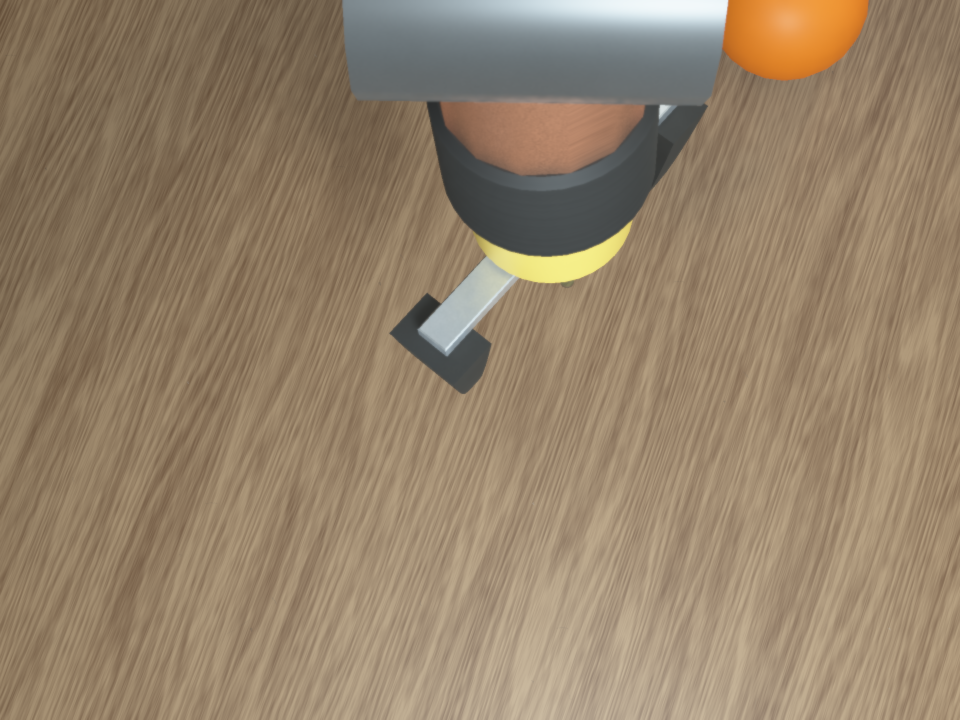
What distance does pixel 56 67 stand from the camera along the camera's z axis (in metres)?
0.776

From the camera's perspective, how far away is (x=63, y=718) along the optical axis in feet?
2.360

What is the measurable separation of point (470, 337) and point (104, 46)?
0.338 meters

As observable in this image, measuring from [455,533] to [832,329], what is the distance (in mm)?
206

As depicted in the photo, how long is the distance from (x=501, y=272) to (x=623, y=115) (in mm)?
110

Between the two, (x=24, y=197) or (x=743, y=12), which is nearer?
(x=743, y=12)

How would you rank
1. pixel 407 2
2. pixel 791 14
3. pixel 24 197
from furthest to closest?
pixel 24 197, pixel 791 14, pixel 407 2

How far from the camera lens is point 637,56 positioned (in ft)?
1.227

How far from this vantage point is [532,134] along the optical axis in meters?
0.429

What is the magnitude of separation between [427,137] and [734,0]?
0.162 m

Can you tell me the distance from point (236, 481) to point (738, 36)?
0.315 metres

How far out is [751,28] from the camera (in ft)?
2.356

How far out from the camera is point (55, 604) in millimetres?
729

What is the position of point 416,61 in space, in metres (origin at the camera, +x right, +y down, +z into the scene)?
(-0.015, -0.072, 0.378)

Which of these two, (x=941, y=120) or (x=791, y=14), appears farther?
(x=941, y=120)

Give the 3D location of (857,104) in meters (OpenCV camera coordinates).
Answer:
(0.187, -0.126, 0.770)

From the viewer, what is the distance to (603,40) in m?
0.370

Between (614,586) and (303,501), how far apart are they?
0.152 meters

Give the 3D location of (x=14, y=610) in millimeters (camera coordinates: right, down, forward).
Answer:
(-218, 117, 728)

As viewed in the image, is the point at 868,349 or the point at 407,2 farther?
the point at 868,349

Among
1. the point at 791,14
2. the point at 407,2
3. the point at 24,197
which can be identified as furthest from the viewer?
the point at 24,197

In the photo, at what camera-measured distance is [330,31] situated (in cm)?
77.8

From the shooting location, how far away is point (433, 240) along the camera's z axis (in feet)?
2.489
